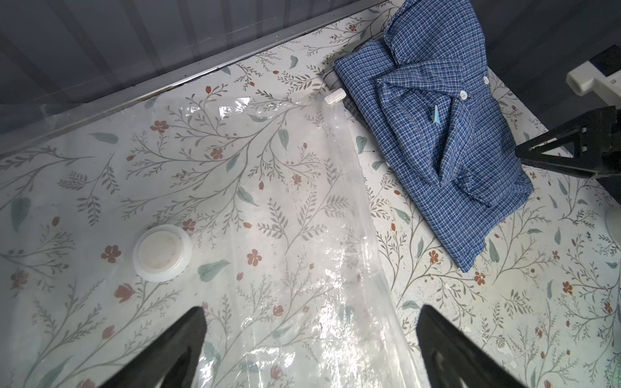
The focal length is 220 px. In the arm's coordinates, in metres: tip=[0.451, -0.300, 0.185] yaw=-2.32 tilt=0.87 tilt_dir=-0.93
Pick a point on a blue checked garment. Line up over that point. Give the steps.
Blue checked garment: pixel (453, 162)
Going straight down, the gripper lands at: (280, 297)
Gap right in the image ~ 0.227 m
Gap up in the image ~ 0.159 m
Image right, in the arm's axes = (cos(yaw), sin(yaw)) = (cos(-2.32), sin(-2.32)) = (-0.681, -0.732)
Image up, in the arm's axes = (-sin(yaw), cos(yaw)) = (0.732, -0.681)
Move = gap right * image right + gap up * image up = 0.227 * (-0.681, -0.732) + 0.159 * (0.732, -0.681) = (-0.038, -0.274) m
New position = tip + move = (0.451, -0.300) + (-0.038, -0.274) = (0.413, -0.574) m
Length of the move = sqrt((-0.038)**2 + (-0.274)**2) = 0.277 m
Lined up already (within 0.02 m)? 0.277 >= 0.02, so no
